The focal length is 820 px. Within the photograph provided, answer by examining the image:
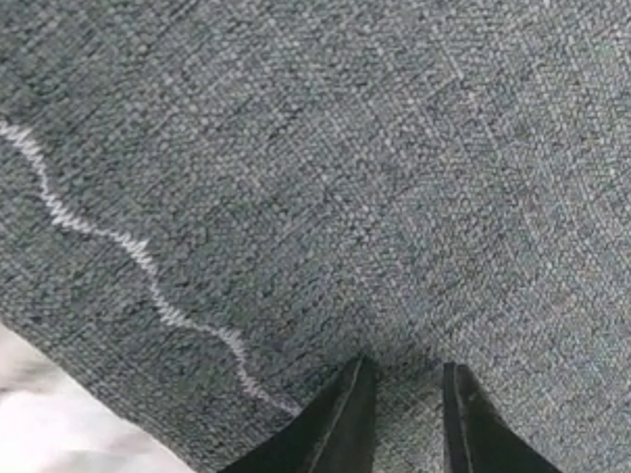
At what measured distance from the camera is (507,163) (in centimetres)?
14.0

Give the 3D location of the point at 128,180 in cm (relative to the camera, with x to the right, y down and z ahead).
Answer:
(-2.8, -0.9, 13.2)

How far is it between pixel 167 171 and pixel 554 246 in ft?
0.231

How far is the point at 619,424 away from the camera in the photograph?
0.568 ft

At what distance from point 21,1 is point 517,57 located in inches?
2.89

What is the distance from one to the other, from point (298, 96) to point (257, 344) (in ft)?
0.151

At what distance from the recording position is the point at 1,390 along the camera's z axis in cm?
14.2

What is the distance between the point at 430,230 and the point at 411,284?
11 mm

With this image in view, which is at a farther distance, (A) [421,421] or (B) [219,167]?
(A) [421,421]

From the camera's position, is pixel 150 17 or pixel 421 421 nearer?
pixel 150 17

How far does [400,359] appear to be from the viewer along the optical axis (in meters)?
0.156

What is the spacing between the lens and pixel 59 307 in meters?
0.139

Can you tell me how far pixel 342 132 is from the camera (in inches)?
5.26

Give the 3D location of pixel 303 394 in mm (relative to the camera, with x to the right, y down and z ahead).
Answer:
(-2, 30, 156)

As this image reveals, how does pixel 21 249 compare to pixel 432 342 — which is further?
pixel 432 342

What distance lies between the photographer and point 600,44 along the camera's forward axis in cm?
13.3

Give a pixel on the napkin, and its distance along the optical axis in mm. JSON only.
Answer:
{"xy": [457, 38], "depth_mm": 129}

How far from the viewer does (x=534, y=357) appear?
0.527 ft
